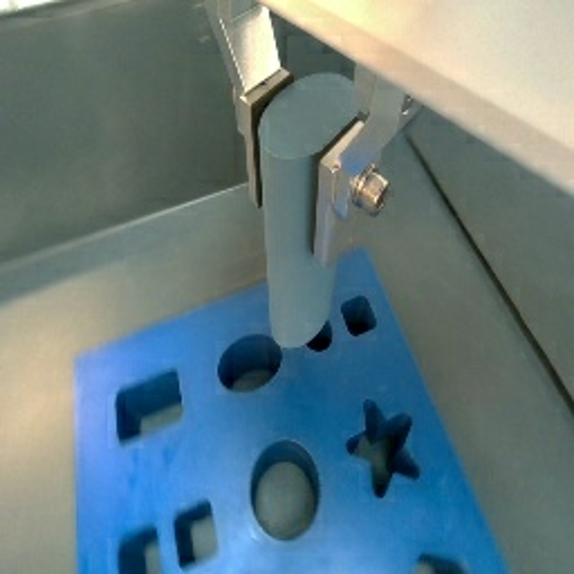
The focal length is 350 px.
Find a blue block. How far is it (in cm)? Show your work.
Position in the image: (140, 485)
Opposite edges: (77, 412), (436, 412)
Apparent span = 436 - 77 = 359 px
Physical span ~ 23.8 cm
Distance = focal length * physical span / apparent span = 350 * 23.8 / 359 = 23.2 cm
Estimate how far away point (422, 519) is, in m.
0.205
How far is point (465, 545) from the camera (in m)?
0.199
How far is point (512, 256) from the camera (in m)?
0.317
